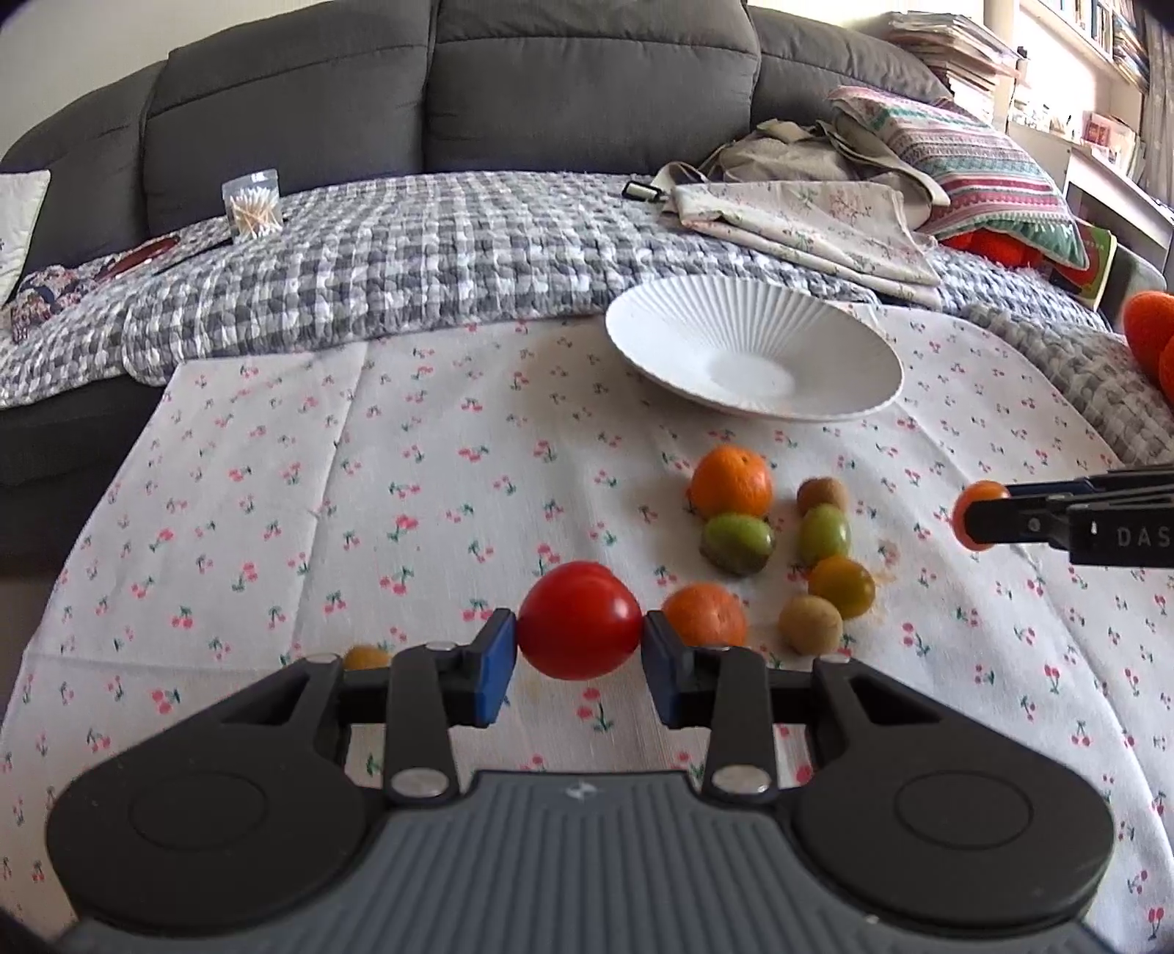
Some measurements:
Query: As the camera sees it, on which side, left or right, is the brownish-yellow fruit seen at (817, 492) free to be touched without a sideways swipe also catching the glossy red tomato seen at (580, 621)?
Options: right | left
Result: right
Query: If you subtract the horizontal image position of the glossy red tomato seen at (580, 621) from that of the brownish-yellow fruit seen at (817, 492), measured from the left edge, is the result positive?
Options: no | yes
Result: yes
